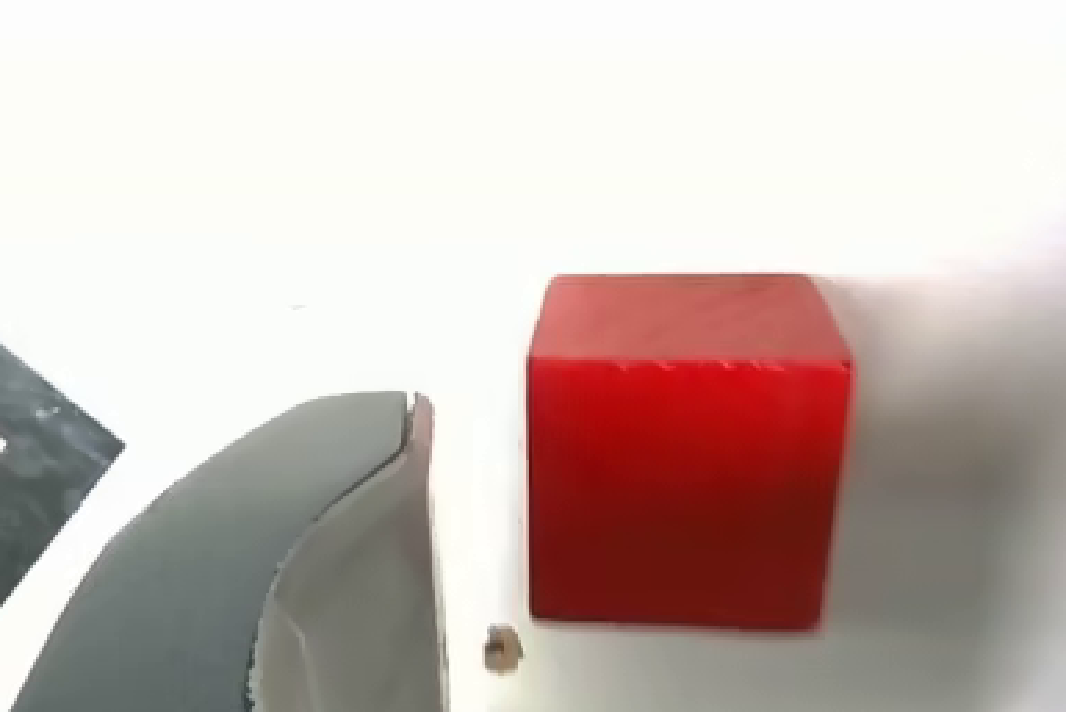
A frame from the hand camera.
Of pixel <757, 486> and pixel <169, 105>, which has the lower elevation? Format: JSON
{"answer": "pixel <169, 105>"}

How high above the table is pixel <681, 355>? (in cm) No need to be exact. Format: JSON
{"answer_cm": 4}

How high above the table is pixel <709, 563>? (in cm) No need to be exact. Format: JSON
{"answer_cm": 4}

